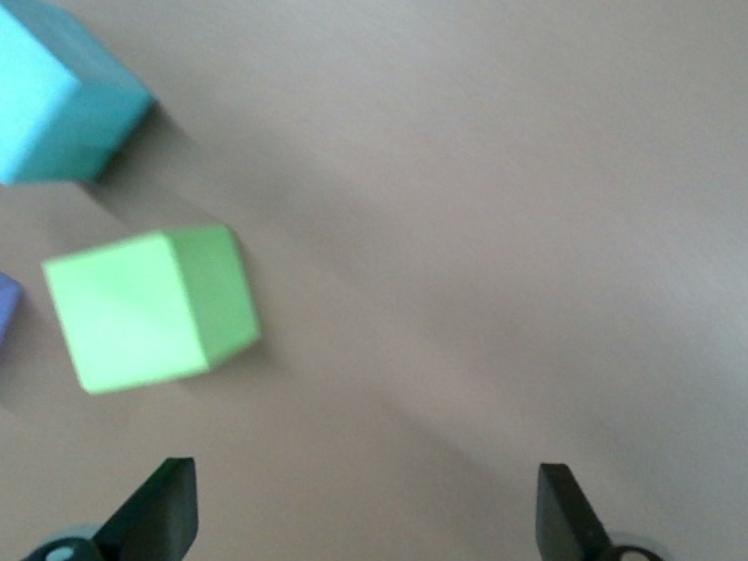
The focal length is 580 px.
Input: Suppose a calibration error shifted a marker from the green block at (154, 307) to the cyan block at (21, 87). In which direction is the shift, left or right?
Output: Left.
Input: Suppose a robot drags the cyan block at (21, 87) a little to the left. Relative to the image, is that toward the centre or away from the centre?
Output: Away from the centre.
